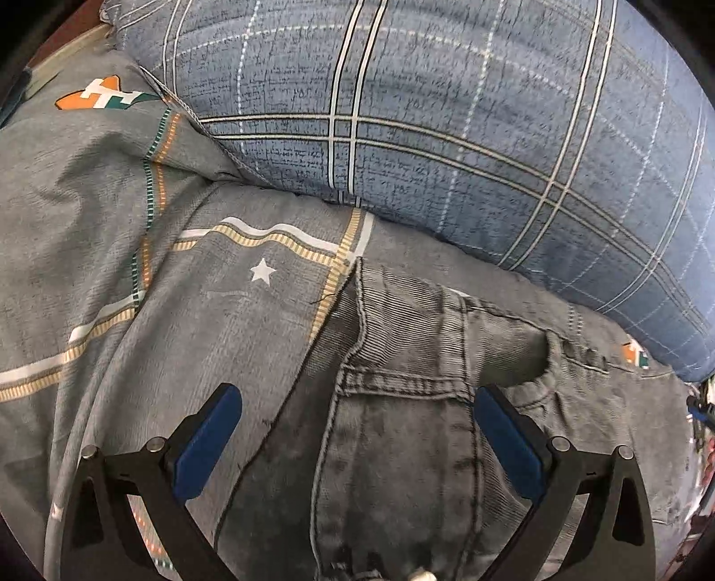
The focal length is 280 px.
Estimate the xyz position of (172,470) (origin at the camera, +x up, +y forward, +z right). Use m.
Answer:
(-0.047, 0.051, -0.050)

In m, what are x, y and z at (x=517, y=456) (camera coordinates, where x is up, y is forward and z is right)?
(-0.050, 0.066, 0.052)

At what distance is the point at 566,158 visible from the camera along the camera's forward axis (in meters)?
0.165

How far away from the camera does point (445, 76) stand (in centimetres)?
15.5

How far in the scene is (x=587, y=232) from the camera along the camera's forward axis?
0.205 meters

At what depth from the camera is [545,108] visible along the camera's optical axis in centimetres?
14.3

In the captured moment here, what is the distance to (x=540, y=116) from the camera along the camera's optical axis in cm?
15.0

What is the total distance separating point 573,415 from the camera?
0.148 m

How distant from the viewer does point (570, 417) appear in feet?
0.482

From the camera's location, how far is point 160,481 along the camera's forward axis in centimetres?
4.5
